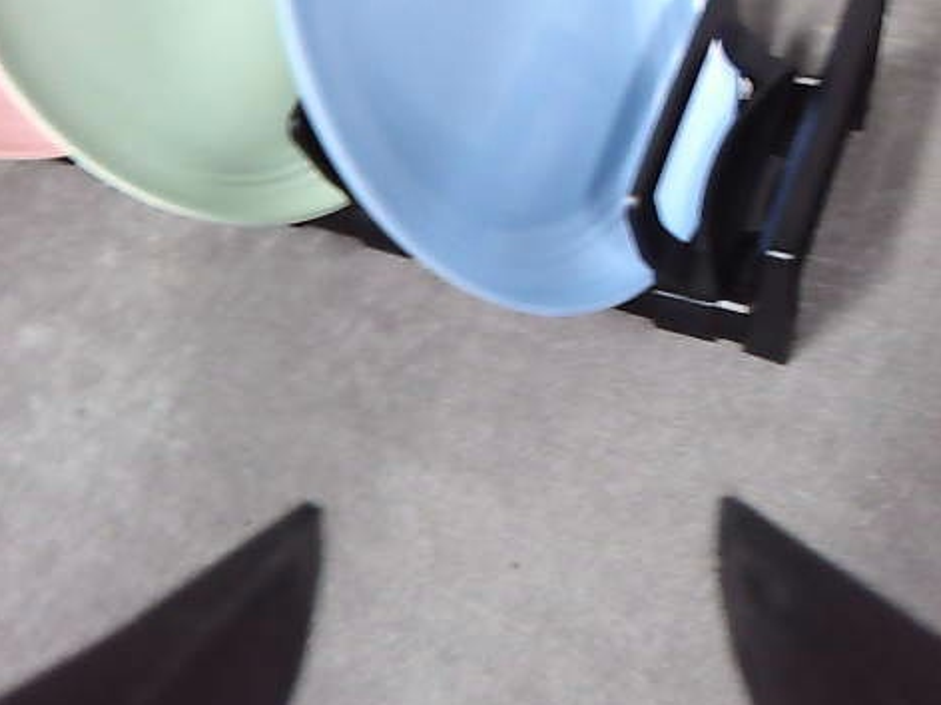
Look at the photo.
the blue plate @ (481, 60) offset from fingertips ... Left: 1 centimeter, up: 4 centimeters, forward: 20 centimeters
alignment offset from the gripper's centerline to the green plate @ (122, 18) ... Left: 14 centimeters, up: 5 centimeters
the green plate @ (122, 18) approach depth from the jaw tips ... 24 centimeters
